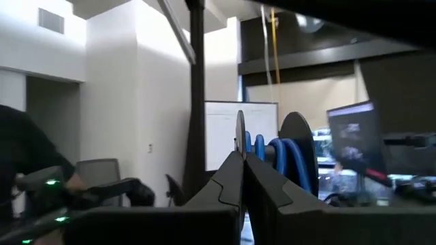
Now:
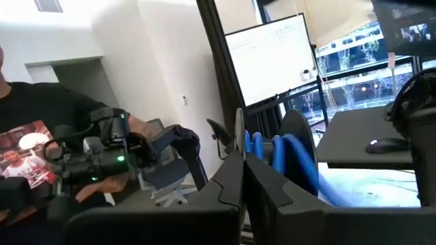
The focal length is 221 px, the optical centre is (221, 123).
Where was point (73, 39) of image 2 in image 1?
[62, 59]
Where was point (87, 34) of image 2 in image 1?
[79, 58]
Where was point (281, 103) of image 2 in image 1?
hidden
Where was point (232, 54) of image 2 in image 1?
[207, 119]
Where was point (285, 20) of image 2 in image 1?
[261, 104]
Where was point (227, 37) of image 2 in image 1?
[206, 103]
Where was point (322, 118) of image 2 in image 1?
hidden
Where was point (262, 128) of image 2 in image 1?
hidden
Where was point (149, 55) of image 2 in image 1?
[131, 96]
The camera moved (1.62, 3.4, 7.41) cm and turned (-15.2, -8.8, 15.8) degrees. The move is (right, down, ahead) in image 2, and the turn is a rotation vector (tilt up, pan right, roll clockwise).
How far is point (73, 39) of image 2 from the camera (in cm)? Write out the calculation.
In image 1: (62, 59)
Lens distortion: small
With the camera's turn undone = (62, 59) rotated by (15.2, 8.8, -15.8) degrees = (79, 43)
Disparity in x = 79 - 73 = 6 px, too small to triangulate
Depth ≈ 283.7 cm
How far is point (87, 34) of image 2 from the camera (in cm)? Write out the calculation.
In image 1: (79, 58)
Lens distortion: small
With the camera's turn undone = (79, 58) rotated by (15.2, 8.8, -15.8) degrees = (93, 37)
Disparity in x = 93 - 87 = 6 px, too small to triangulate
Depth ≈ 297.9 cm
